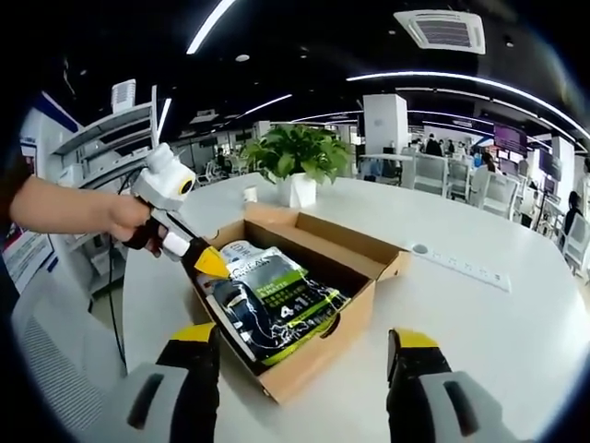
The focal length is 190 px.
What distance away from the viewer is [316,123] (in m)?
5.354

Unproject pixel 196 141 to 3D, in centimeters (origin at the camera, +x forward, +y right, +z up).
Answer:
(512.5, -347.7, 314.6)

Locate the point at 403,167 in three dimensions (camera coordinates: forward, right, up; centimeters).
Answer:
(271.2, 162.5, 113.7)

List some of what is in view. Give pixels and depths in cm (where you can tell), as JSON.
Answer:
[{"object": "table", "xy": [480, 314]}, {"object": "wipes pack", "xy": [235, 249], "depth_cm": 32.6}, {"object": "potted plant", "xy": [293, 157], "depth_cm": 58.5}, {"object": "grey chair", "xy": [55, 369]}, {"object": "pouch", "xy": [277, 300], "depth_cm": 20.7}, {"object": "white power strip", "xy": [462, 268], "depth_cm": 31.0}]

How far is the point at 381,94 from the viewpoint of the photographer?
3.520 metres

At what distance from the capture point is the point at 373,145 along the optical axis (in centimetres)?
423.9

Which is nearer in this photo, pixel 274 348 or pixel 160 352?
pixel 274 348

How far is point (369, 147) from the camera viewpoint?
434.0 centimetres

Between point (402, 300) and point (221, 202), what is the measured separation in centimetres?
85.5

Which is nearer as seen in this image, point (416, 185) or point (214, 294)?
point (214, 294)

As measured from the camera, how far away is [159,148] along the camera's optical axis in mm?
171

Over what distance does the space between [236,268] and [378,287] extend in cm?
23.2

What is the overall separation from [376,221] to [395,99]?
4730mm

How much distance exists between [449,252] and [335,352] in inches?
14.64

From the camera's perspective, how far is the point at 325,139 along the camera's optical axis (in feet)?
1.913

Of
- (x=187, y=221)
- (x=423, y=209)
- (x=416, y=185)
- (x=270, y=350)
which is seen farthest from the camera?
(x=416, y=185)

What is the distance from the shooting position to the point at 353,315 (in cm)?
18.1

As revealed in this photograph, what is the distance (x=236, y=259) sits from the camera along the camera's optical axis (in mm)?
294
